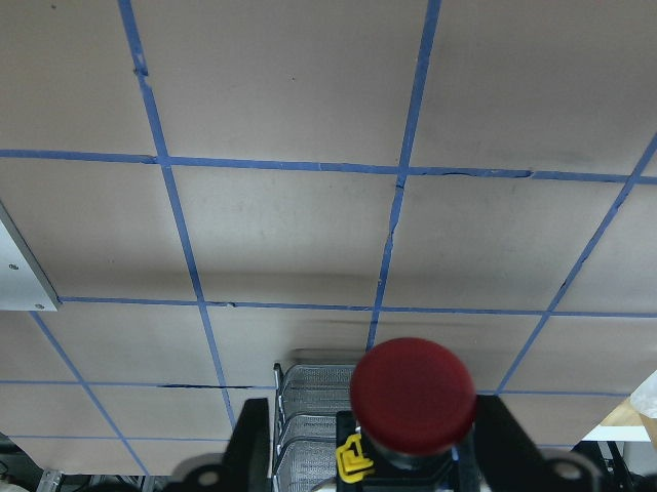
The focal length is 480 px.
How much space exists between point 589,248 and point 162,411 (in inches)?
30.05

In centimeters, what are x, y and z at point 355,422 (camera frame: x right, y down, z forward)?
(1.0, 7.2, 19.7)

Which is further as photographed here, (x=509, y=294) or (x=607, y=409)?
(x=607, y=409)

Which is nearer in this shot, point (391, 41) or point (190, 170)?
point (391, 41)

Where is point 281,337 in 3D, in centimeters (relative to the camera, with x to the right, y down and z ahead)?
(-7.3, 13.3, 70.2)

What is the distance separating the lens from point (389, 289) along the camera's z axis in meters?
0.620

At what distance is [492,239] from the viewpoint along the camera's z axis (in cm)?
55.0

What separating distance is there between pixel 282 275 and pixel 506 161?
293 mm

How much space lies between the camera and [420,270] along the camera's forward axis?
59.0cm

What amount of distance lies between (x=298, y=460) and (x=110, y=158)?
462 millimetres

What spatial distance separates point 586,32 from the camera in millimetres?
379

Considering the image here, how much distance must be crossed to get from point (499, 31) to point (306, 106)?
170 millimetres

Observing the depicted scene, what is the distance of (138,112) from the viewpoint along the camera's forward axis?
17.04 inches

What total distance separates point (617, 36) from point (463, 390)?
1.226ft

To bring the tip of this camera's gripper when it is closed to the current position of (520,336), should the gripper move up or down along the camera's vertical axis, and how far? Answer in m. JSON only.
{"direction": "down", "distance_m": 0.073}

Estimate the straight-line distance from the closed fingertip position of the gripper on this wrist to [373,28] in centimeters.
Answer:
31.9

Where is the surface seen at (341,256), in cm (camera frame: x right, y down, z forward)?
(1.2, 1.1, 57.4)

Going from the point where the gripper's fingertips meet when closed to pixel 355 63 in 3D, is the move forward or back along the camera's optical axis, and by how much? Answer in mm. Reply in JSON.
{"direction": "forward", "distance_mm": 238}

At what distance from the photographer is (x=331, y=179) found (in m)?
0.488

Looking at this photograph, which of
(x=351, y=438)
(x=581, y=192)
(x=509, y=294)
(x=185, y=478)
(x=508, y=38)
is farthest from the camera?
(x=509, y=294)

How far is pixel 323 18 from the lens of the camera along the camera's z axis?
0.373 meters

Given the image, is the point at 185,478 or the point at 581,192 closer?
the point at 185,478

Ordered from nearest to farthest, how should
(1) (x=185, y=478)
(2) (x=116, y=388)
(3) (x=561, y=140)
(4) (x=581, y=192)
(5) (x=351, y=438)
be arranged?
(1) (x=185, y=478) < (5) (x=351, y=438) < (3) (x=561, y=140) < (4) (x=581, y=192) < (2) (x=116, y=388)

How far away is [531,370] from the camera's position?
30.30 inches

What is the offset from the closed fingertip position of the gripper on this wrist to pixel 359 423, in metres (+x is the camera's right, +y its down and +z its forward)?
(-0.004, -0.006, -0.020)

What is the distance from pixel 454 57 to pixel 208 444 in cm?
90.9

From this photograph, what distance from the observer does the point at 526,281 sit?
0.606 m
